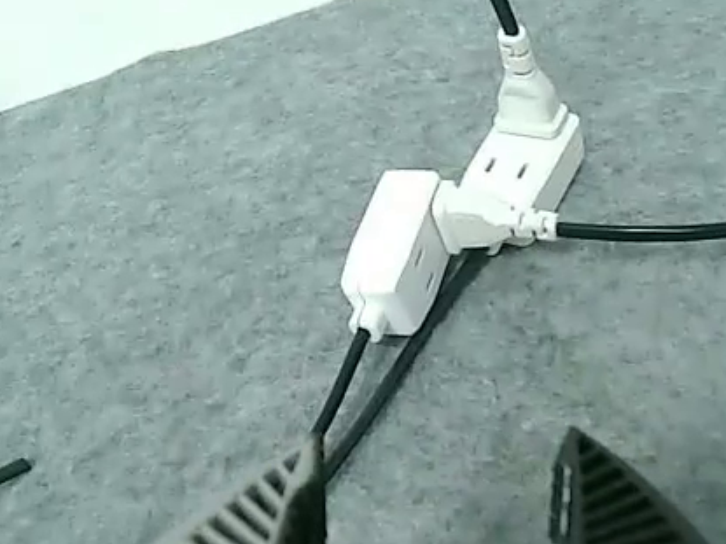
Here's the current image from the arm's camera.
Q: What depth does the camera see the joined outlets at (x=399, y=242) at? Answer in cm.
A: From the viewpoint of this photo, the joined outlets at (x=399, y=242) is 24.1 cm away.
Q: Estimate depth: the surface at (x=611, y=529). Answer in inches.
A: The estimated depth of the surface at (x=611, y=529) from the camera is 3.8 in.
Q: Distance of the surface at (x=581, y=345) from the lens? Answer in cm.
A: The surface at (x=581, y=345) appears at a camera distance of 23.4 cm.
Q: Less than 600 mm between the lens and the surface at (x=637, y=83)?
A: yes
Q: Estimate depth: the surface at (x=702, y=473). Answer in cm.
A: Seen from the camera, the surface at (x=702, y=473) lies at a depth of 19.6 cm.
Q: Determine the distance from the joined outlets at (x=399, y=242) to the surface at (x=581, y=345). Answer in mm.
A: From the joined outlets at (x=399, y=242) to the surface at (x=581, y=345) it is 63 mm.
